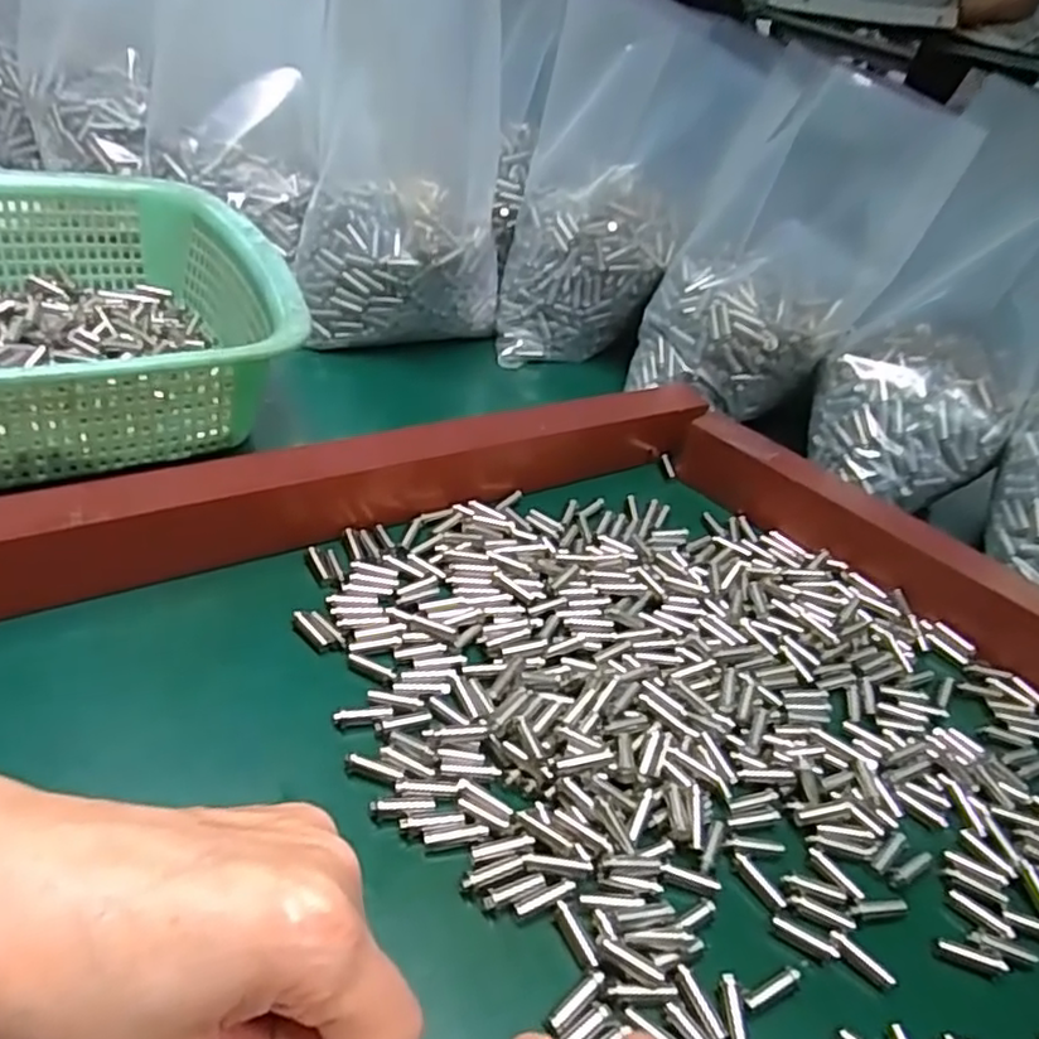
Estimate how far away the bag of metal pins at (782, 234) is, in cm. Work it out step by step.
Endpoints: (890, 86), (715, 407)
Physical size: about 21.2 cm
Size in pixels = sqrt((890 - 715)^2 + (407 - 86)^2) = 366 px
Focal length: about 790 px
Distance from the camera = focal length * physical size / size in pixels = 790 * 21.2 / 366 = 45.8 cm
